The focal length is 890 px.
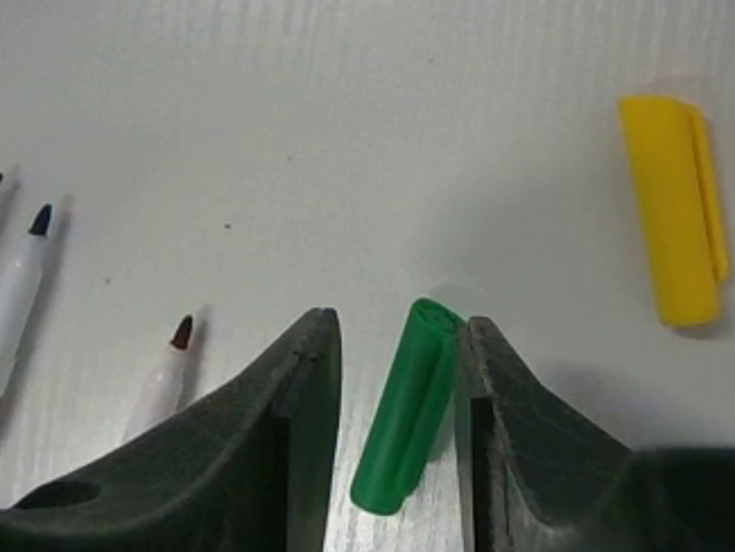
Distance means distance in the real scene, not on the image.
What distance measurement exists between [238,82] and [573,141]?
7.1 cm

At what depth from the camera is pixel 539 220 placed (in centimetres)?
17.0

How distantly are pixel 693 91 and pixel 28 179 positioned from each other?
0.14 metres

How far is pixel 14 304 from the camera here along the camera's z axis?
20.2 centimetres

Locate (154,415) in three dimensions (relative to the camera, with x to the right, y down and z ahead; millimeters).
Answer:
(-45, 29, 195)

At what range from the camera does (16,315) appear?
203 mm

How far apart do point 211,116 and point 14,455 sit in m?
0.09

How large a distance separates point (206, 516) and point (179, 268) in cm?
12.9

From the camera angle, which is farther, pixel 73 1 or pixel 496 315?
pixel 73 1

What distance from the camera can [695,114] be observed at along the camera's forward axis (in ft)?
0.51

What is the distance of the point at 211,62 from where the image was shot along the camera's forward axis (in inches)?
7.41

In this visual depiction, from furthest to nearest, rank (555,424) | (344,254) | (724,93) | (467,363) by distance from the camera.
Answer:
(344,254), (724,93), (467,363), (555,424)

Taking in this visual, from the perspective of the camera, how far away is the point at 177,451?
0.09 meters

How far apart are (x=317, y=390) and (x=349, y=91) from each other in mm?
77

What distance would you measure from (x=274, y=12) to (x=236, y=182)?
36mm

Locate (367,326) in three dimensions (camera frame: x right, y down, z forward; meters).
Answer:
(0.000, 0.010, 0.182)

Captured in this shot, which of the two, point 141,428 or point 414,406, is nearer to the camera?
point 414,406

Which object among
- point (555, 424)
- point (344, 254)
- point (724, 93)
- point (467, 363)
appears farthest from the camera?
point (344, 254)

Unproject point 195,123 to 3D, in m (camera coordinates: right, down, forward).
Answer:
(-0.036, -0.033, 0.190)

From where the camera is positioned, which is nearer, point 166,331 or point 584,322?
point 584,322

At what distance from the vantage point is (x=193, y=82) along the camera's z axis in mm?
190

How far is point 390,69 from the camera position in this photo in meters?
0.18

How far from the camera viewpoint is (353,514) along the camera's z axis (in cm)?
18.7
